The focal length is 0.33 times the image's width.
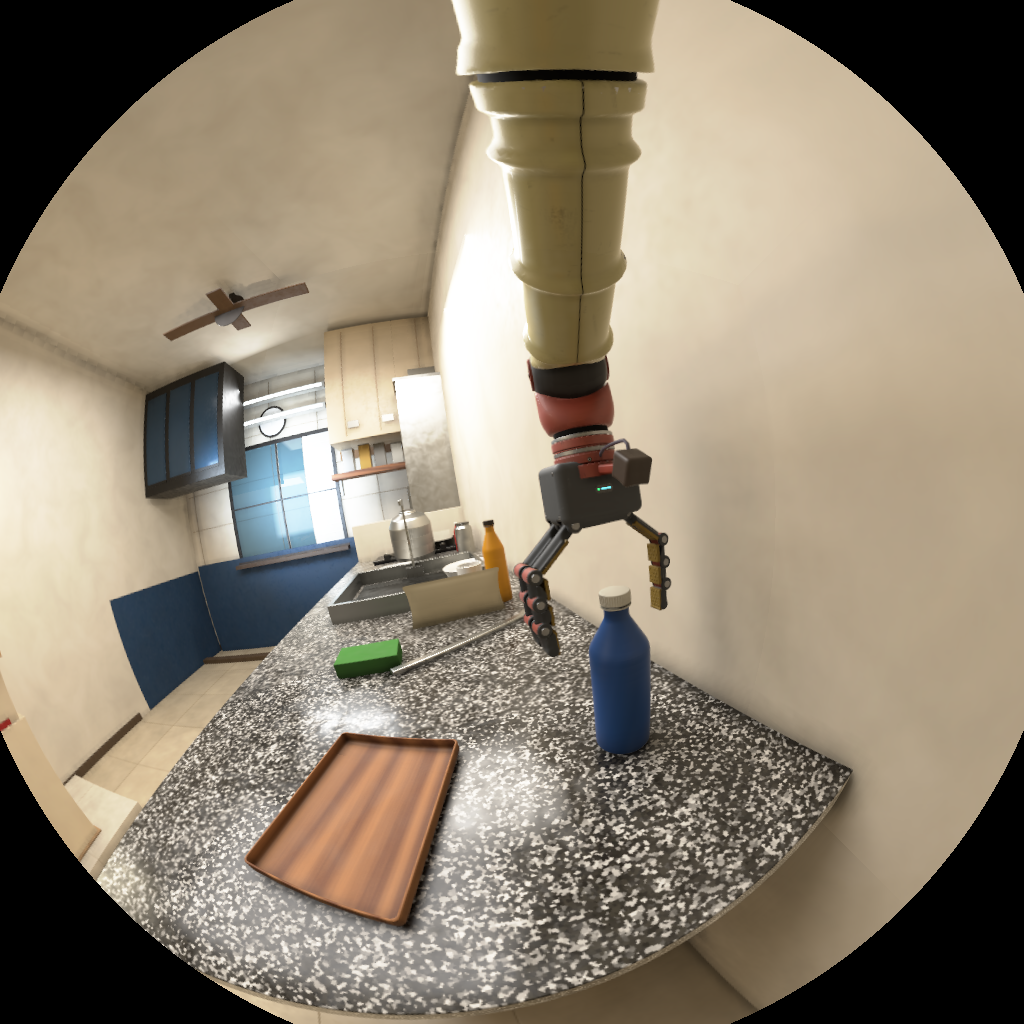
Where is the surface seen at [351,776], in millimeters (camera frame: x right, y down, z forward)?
(-201, 331, 294)

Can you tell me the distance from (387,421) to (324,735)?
101.89 inches

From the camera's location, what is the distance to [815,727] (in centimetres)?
19.0

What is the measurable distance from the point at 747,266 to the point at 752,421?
15.7cm

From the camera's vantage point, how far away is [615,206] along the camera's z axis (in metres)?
0.12

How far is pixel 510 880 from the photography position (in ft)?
0.52

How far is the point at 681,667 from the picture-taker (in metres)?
0.41

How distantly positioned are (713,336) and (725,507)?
7.30 inches

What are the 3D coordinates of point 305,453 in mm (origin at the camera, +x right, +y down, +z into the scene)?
(-2182, -618, 3049)

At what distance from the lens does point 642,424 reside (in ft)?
1.41

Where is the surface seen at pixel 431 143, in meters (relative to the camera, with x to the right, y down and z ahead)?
(-0.390, -1.786, 0.876)

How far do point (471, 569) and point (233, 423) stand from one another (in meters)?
3.03

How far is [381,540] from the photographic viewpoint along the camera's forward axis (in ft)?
7.21

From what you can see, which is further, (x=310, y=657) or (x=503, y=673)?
(x=310, y=657)

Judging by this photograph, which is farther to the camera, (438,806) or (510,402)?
(510,402)

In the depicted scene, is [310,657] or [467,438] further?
[467,438]

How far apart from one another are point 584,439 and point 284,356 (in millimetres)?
3629

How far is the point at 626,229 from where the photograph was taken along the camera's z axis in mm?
327

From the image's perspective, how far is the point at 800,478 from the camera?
220 mm

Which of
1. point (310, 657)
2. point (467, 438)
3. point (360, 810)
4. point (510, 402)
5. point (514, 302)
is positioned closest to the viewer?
point (360, 810)

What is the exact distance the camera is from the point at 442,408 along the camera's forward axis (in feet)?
7.85

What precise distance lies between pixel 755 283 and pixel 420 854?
602 millimetres

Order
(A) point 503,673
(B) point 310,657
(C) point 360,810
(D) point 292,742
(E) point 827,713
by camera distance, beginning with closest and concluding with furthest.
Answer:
(E) point 827,713, (C) point 360,810, (D) point 292,742, (A) point 503,673, (B) point 310,657
